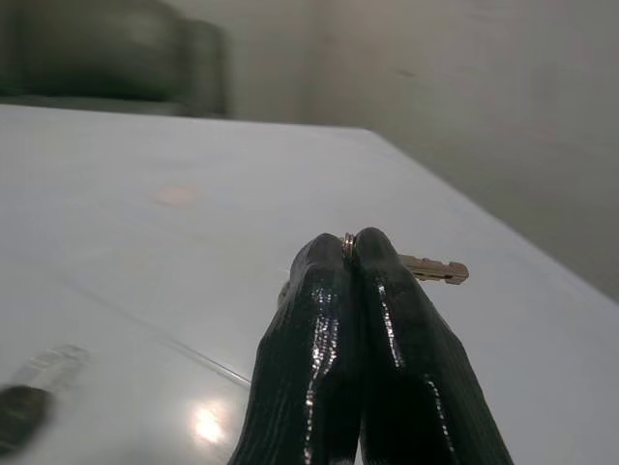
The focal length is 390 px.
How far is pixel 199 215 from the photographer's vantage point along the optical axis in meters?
0.40

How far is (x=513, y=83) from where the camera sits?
78.0 centimetres

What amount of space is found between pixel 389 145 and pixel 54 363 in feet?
2.28

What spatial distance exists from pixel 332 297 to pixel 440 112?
84.0 centimetres

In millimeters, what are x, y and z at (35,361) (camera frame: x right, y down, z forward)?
(-153, 76, 219)

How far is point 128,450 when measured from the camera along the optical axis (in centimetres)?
18.1

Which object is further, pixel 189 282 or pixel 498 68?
pixel 498 68

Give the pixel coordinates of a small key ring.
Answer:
[348, 242]

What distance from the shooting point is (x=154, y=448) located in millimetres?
183

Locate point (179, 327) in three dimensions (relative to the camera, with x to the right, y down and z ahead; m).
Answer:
(-0.084, 0.065, 0.253)

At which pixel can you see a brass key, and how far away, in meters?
(435, 267), 0.110 meters

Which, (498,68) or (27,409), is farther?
(498,68)

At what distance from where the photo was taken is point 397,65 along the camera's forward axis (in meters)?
0.92

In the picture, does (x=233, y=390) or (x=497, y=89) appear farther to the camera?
(x=497, y=89)

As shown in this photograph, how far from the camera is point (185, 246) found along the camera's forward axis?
34.1 cm

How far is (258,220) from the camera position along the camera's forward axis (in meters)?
0.40

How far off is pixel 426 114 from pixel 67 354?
79.8 centimetres

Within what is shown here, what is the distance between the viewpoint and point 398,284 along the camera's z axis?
0.232 feet

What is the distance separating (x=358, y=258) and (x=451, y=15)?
0.89 metres
